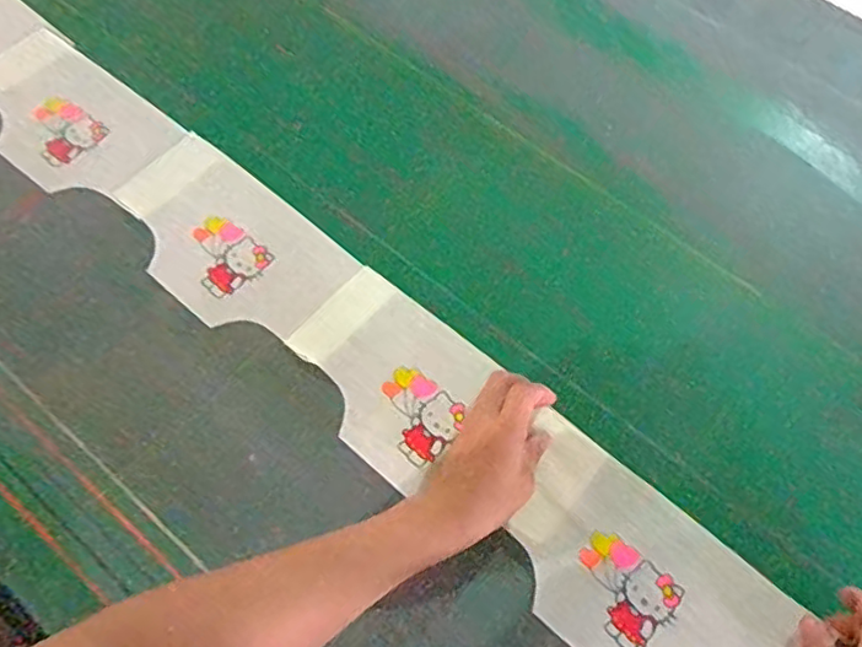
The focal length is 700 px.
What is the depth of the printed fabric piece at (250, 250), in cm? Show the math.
Endpoints: (142, 169), (307, 319)
Actual size ≈ 21.3 cm
Apparent size = sqrt((307 - 142)^2 + (319 - 169)^2) = 223 px
Depth = focal length * actual size / apparent size = 700 * 21.3 / 223 = 66.9 cm
